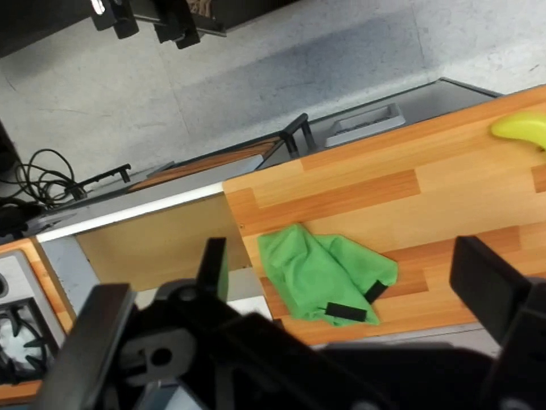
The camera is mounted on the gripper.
Pick the nearer of the spot at pixel x=172, y=193 and the spot at pixel x=445, y=188.
Answer:
spot at pixel x=445, y=188
What's the depth to the spot at pixel x=211, y=61 (cm)? Leave out the unit.
Answer:
102.3
How much distance separates the camera from the spot at pixel x=98, y=184 (cm)? Leave out the unit.
Answer:
117.0
Work out how far the spot at pixel x=545, y=53 is from the camera's viewpoint. I need it in cm. Leave out the unit.
Answer:
83.6
